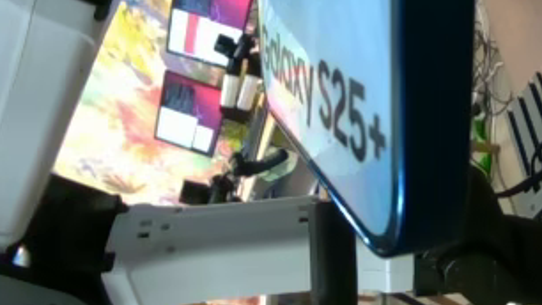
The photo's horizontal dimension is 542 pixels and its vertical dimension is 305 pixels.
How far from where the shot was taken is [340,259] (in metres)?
0.087

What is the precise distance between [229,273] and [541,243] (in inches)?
8.39

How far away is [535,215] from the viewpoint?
0.466 m

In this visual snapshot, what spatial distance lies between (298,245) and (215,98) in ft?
8.524

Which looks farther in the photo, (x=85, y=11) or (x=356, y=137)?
(x=85, y=11)

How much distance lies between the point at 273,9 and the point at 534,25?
565mm

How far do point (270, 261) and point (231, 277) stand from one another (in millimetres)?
27

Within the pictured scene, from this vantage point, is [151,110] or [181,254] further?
[151,110]

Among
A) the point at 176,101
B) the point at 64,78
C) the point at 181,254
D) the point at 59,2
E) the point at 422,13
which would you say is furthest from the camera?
the point at 176,101

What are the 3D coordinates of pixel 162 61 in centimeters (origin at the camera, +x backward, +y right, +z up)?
(-295.3, -53.7, 45.9)

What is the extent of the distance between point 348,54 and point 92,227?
356 millimetres

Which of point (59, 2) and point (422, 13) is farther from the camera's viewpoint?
point (59, 2)

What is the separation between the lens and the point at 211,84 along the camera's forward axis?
2.886 meters

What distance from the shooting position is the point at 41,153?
318 mm

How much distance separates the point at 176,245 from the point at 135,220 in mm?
40

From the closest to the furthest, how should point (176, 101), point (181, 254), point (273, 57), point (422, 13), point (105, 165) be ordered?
point (422, 13)
point (273, 57)
point (181, 254)
point (176, 101)
point (105, 165)

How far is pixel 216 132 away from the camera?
3.041 m

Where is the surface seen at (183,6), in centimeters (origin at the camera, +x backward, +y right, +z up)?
(-252.1, -37.2, 63.2)

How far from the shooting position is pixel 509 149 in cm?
56.9

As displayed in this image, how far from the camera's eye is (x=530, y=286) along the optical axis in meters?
0.379

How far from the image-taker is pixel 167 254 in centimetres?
36.6

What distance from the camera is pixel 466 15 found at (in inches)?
1.79

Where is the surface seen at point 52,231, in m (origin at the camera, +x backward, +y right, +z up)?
(-0.381, -0.135, -0.049)
